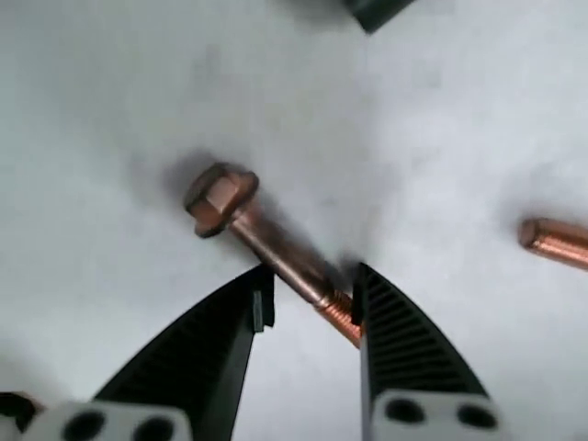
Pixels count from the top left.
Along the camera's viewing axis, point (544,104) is 99 mm out.
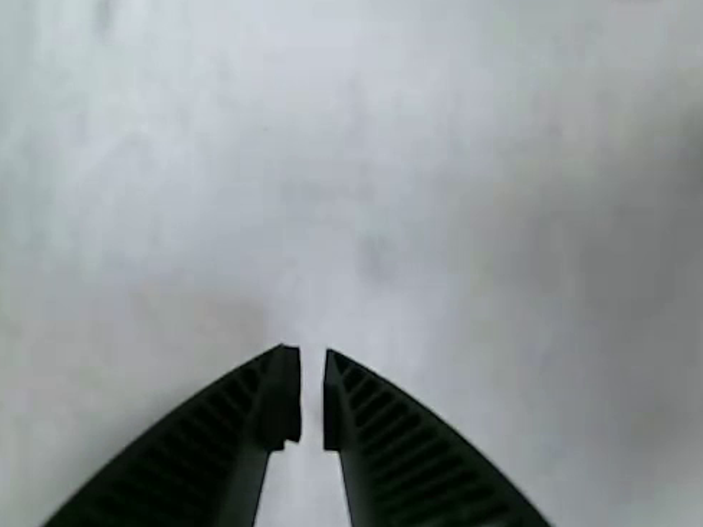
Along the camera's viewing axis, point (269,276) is 189 mm out.
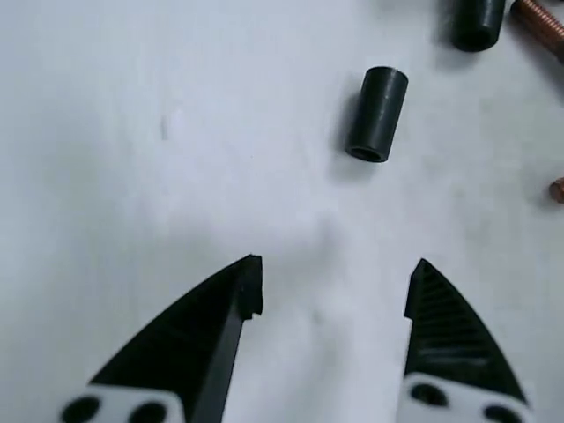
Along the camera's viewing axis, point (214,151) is 177 mm out.
